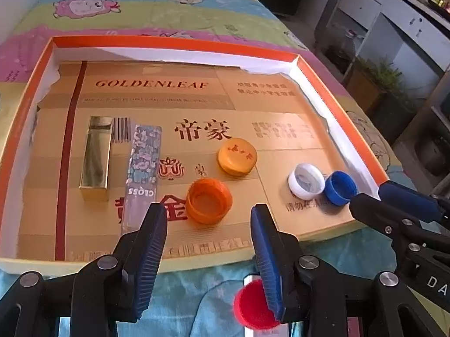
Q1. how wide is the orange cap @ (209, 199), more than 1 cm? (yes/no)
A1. yes

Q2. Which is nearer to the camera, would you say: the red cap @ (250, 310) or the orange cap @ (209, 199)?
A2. the red cap

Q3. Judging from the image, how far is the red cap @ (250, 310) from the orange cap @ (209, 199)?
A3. 8.1 cm

